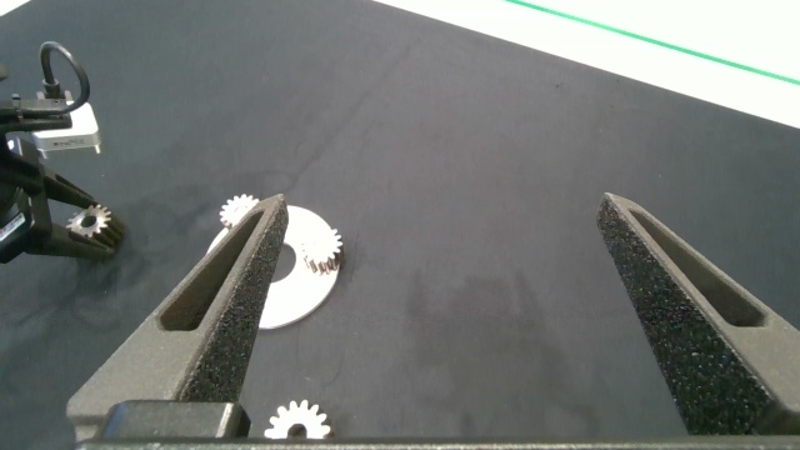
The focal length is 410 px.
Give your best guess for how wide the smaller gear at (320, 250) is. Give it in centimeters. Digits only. 4.0
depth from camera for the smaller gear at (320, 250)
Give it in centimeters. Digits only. 40.5
